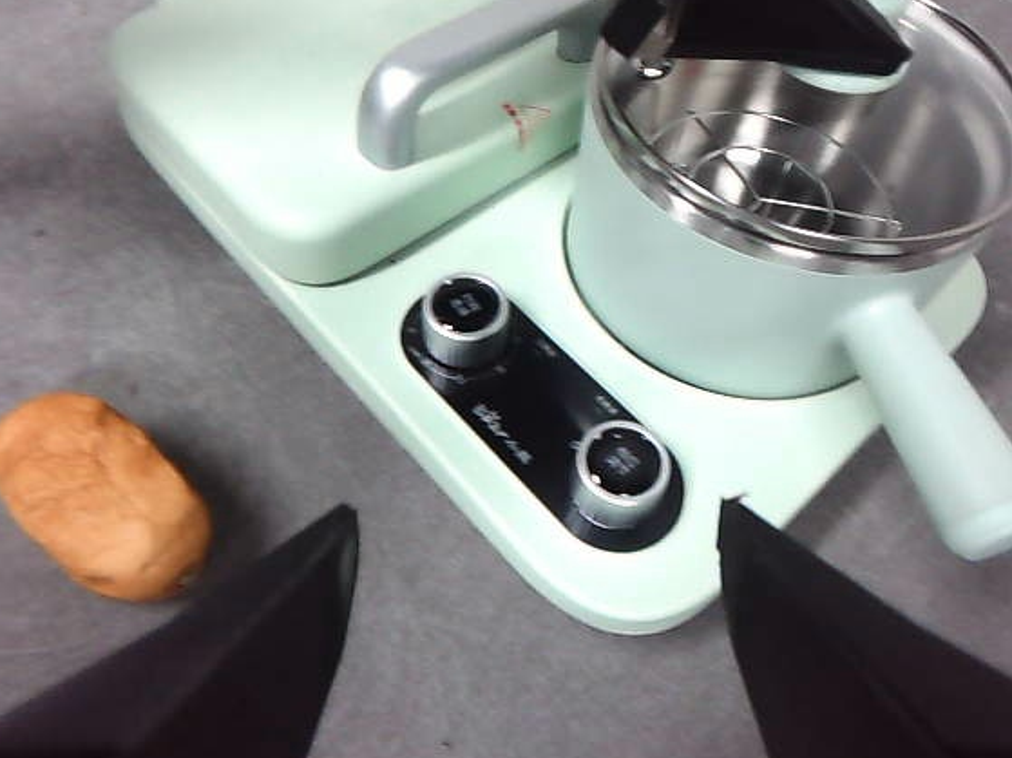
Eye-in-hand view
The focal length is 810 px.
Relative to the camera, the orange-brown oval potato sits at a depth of 0.294 metres.
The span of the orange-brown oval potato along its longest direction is 0.092 metres.
